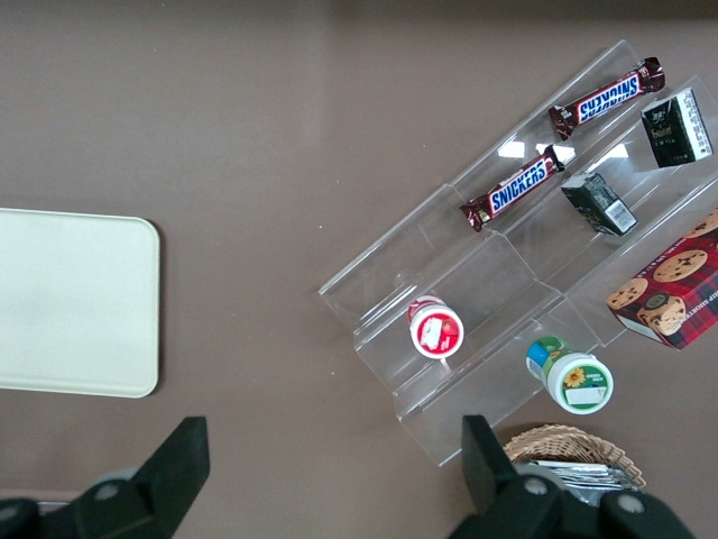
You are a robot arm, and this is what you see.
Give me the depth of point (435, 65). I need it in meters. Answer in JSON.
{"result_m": 0.575}
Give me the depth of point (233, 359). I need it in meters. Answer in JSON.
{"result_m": 0.632}
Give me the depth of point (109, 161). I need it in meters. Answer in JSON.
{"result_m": 0.606}
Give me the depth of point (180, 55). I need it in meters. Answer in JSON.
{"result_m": 0.586}
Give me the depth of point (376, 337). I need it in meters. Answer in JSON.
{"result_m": 0.593}
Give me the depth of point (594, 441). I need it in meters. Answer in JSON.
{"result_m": 0.584}
